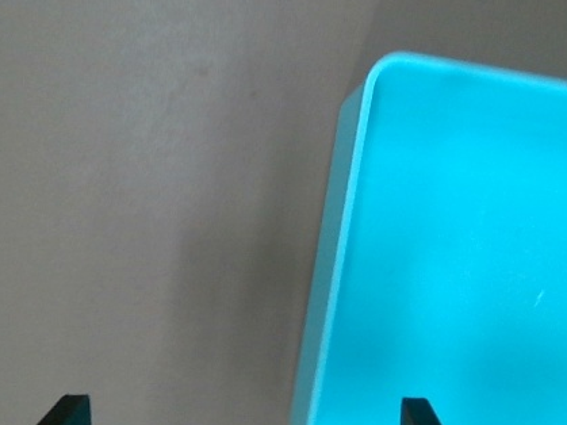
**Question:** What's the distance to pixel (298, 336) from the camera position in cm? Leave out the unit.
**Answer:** 33.8

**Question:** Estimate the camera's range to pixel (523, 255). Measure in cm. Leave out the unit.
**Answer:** 34.0

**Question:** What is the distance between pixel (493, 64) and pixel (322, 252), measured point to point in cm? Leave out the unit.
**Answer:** 15.8

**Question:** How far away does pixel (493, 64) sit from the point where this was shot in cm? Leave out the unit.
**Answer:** 32.1

